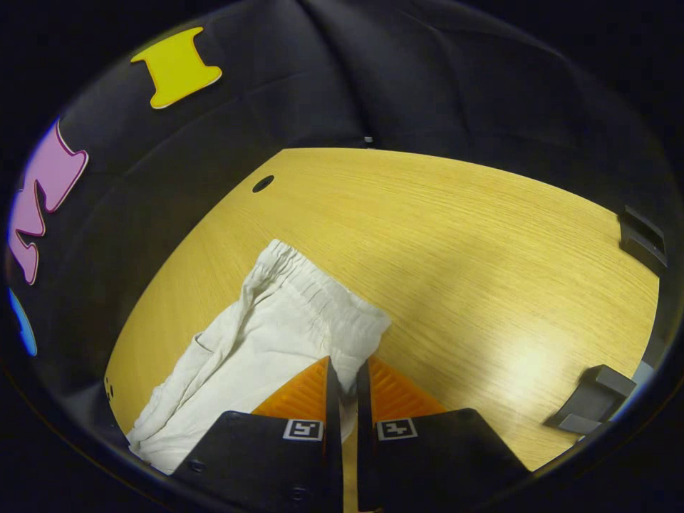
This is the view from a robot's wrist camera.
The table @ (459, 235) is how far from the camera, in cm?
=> 19.6
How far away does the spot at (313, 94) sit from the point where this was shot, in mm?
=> 519
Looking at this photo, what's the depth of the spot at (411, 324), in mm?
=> 163
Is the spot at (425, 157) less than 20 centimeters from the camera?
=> no
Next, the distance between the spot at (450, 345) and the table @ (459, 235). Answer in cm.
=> 11.5
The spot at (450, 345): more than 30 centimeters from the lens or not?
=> no
